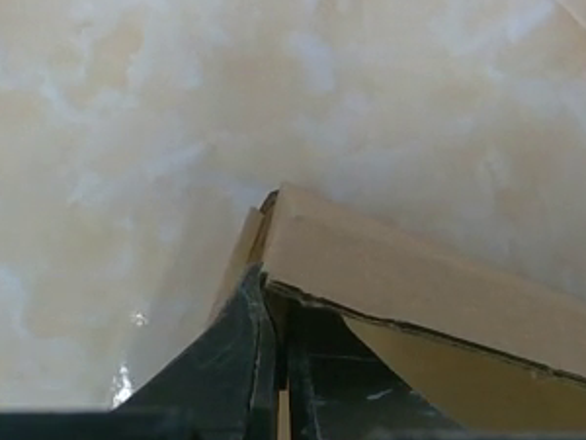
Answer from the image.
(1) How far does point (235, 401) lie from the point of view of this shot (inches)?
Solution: Roughly 3.3 in.
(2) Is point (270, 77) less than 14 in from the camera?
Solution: Yes.
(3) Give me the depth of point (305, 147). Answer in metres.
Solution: Maybe 0.280 m.
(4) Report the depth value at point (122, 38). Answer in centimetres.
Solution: Depth: 27.3 cm.
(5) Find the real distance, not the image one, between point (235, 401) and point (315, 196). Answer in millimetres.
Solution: Roughly 195 mm in a straight line.
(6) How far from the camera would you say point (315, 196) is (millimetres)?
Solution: Somewhere near 275 mm.
